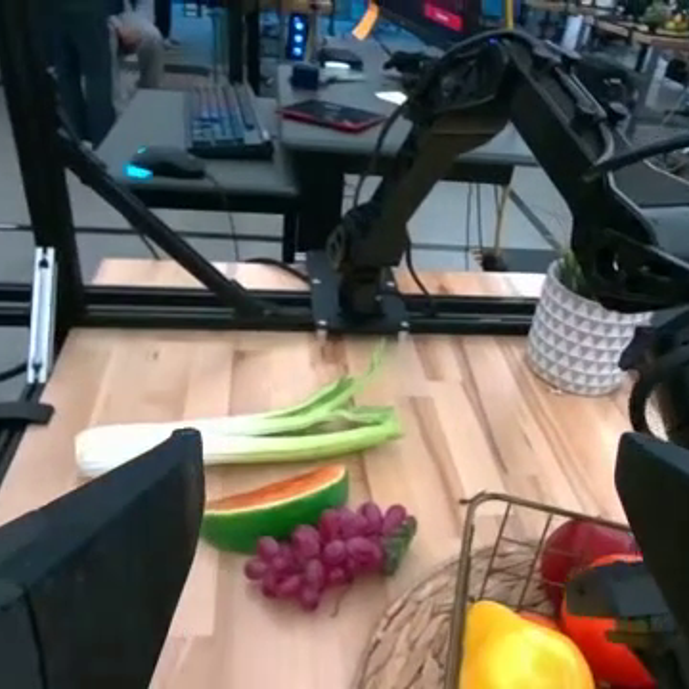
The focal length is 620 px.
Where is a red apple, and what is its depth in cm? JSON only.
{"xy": [582, 542], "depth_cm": 46.4}
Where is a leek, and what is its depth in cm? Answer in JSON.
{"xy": [318, 429], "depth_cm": 63.7}
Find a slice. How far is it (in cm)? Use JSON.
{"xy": [259, 513], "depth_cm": 50.4}
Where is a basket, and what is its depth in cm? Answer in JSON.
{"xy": [412, 653], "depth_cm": 45.1}
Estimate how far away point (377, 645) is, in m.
0.454
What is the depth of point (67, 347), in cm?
72.2
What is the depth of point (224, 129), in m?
1.172
